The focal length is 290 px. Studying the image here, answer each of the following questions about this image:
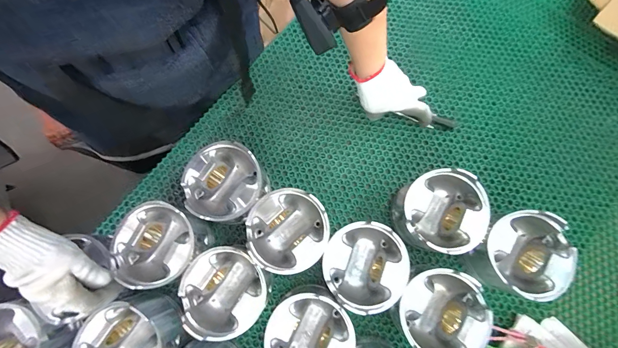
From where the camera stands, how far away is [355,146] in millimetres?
503

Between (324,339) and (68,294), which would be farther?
(324,339)

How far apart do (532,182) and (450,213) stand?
0.18 metres

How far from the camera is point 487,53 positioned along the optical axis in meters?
0.53

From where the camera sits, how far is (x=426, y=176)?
39.7 cm

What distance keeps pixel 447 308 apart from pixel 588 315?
235mm

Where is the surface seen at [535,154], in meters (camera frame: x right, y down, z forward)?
(0.383, -0.033, 0.491)

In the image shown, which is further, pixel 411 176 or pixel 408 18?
pixel 408 18

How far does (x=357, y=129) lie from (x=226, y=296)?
34.0 cm

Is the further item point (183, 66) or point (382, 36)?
point (382, 36)

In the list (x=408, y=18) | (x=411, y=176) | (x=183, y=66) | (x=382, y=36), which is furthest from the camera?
(x=408, y=18)

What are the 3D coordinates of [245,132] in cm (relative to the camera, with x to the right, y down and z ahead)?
(-11.3, -7.3, 51.5)

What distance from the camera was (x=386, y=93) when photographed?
1.456ft

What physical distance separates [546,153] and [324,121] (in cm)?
38.0

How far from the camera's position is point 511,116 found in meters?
0.50

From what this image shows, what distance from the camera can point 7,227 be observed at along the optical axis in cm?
30.0

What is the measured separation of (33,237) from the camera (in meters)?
0.31

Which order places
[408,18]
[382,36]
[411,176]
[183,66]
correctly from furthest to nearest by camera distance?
[408,18] > [411,176] > [382,36] > [183,66]

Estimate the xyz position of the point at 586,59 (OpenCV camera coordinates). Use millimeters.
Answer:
(497, -205, 519)

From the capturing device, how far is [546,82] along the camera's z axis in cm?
51.7

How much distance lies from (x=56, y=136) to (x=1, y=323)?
1.975ft

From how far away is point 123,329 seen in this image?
40.1cm

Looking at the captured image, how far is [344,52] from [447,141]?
0.24 metres
